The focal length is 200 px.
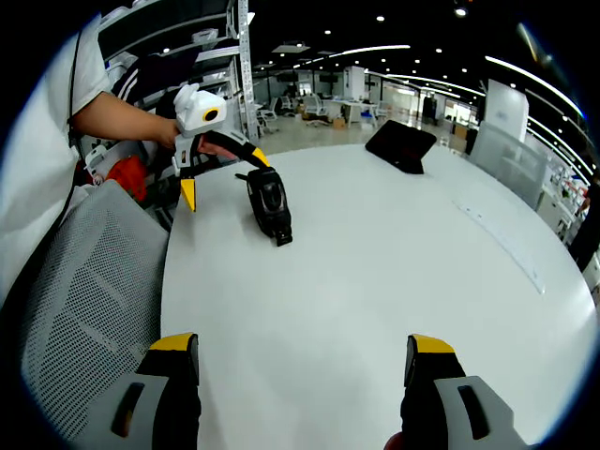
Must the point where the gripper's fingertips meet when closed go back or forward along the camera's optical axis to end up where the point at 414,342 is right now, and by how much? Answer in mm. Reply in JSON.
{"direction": "back", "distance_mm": 35}

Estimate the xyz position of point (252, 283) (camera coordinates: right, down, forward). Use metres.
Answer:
(-0.060, 0.055, 0.228)

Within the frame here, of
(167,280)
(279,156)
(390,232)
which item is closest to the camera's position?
(167,280)

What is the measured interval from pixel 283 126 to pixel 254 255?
14.147 feet

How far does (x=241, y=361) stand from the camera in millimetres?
158

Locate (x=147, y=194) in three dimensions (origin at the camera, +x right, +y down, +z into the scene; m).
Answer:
(-1.073, -0.301, 1.044)

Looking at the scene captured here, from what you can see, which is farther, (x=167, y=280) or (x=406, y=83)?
(x=406, y=83)

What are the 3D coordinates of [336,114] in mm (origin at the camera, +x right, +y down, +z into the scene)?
(742, -2730, 3754)

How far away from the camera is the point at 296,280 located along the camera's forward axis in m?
0.231

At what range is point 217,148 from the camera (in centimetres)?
30.3

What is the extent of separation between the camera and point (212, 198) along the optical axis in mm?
386

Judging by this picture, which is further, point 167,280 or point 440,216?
point 440,216

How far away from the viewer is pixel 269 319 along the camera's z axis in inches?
7.63

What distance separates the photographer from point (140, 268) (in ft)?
0.713

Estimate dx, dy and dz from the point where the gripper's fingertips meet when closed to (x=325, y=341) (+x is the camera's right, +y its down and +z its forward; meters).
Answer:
(0.019, 0.040, 0.049)

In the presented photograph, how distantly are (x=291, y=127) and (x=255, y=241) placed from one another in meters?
4.113

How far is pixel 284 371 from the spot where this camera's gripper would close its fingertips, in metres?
0.070

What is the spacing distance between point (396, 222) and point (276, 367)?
27.9cm

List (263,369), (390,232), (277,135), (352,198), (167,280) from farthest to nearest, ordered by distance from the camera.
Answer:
(277,135), (352,198), (390,232), (167,280), (263,369)

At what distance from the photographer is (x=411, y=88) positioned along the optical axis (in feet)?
11.996

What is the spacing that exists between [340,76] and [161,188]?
5.483m

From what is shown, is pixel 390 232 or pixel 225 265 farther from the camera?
pixel 390 232

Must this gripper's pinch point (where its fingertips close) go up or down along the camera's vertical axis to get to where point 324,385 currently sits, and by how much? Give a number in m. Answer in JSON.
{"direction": "down", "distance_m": 0.070}

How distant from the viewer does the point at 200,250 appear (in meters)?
0.271

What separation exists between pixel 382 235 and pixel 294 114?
4851 mm

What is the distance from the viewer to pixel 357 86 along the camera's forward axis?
12.773 ft

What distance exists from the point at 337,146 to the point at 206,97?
483mm
